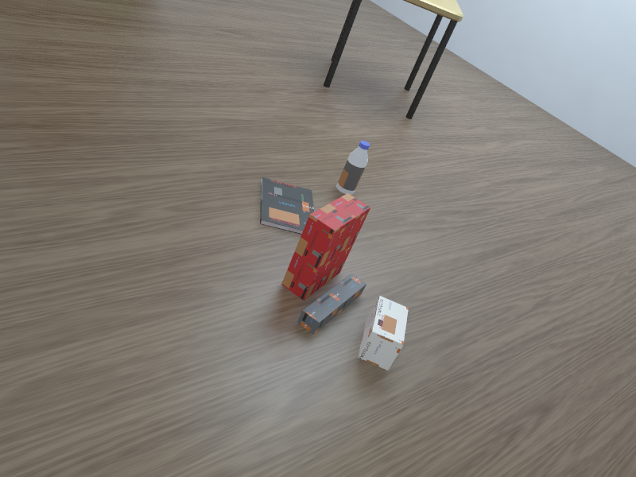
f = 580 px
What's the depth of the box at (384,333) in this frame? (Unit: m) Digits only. 1.17
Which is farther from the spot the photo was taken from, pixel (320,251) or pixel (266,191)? pixel (266,191)
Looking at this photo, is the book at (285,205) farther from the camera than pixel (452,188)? No
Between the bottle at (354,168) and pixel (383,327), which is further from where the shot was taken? bottle at (354,168)
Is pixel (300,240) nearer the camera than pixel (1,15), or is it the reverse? pixel (300,240)
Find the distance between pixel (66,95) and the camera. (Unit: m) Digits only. 1.65
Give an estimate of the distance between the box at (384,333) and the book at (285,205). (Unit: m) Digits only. 0.53
